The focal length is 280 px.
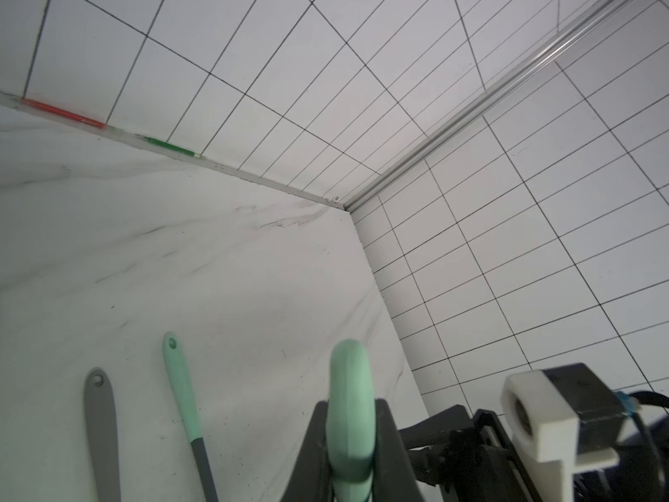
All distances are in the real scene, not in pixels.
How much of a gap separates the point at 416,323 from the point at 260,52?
2.085ft

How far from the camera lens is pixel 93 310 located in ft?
0.98

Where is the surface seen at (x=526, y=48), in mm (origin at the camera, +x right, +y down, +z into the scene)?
(392, -386, 553)

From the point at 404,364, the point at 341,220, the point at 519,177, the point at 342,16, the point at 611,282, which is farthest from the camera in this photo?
the point at 341,220

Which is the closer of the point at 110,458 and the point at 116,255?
the point at 110,458

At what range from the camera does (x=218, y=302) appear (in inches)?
15.86

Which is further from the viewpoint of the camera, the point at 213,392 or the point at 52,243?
the point at 213,392

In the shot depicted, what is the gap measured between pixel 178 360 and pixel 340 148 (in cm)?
48.7

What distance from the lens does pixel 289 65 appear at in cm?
43.4

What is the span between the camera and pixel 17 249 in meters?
0.28

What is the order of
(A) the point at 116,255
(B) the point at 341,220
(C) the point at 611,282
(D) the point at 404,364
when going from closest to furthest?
(A) the point at 116,255
(C) the point at 611,282
(D) the point at 404,364
(B) the point at 341,220

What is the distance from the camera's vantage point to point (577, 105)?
21.65 inches

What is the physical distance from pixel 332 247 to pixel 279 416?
0.38m

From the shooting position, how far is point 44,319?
270 millimetres

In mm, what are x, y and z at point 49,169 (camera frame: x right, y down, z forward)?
(-307, -83, 326)

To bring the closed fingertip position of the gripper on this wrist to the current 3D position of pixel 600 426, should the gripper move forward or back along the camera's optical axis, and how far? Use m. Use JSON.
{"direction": "forward", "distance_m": 0.025}

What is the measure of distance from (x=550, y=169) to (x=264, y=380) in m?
0.67

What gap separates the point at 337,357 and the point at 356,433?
0.67 inches

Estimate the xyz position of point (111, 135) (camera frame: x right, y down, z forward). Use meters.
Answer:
(-0.296, -0.144, 0.396)

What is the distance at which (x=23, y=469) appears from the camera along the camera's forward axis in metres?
0.23

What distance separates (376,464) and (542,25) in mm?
747

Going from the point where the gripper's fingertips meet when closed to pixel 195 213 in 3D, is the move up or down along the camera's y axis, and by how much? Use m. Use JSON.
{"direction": "up", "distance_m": 0.103}

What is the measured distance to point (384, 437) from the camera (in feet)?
0.24

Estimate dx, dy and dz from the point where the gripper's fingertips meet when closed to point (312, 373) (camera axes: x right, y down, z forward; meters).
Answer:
(-0.040, 0.143, 0.381)

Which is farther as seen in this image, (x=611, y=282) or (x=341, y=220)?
(x=341, y=220)

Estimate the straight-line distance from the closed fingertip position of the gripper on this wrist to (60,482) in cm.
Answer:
28.9

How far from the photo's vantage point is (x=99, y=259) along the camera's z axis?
0.32 meters
